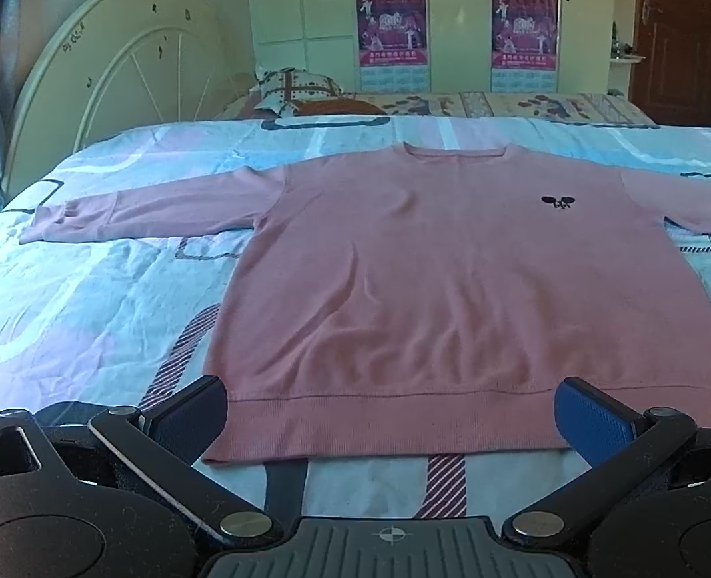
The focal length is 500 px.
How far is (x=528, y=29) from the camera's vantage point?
84.61 inches

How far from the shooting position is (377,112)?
169.9cm

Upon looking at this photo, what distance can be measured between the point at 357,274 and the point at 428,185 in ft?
0.73

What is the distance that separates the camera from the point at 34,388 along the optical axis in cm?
38.8

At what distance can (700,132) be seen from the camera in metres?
0.78

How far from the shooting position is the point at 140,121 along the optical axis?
1571mm

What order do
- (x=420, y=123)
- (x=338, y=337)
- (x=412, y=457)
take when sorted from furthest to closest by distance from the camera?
(x=420, y=123) > (x=338, y=337) > (x=412, y=457)

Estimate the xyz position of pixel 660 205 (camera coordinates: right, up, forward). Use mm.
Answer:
(401, 106, 563)

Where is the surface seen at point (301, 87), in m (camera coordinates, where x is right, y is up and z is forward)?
(-0.230, 0.816, 1.906)

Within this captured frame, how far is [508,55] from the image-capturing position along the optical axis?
7.422 ft

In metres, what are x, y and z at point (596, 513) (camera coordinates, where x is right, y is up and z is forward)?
(0.034, -0.033, 0.061)

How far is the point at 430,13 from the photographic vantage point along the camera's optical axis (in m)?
2.21

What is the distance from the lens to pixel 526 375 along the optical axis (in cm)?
36.9

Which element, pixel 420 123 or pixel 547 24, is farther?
pixel 547 24

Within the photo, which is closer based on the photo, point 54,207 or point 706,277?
point 706,277

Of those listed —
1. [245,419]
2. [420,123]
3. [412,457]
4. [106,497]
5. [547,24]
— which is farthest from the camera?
[547,24]

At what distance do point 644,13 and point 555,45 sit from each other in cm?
67.9

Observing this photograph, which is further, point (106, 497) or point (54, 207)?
point (54, 207)

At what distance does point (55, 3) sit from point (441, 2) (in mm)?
1809

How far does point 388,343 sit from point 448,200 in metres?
0.28

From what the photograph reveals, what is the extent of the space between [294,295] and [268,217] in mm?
170

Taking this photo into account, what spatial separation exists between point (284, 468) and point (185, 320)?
20.0 centimetres

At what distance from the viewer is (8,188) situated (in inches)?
41.34
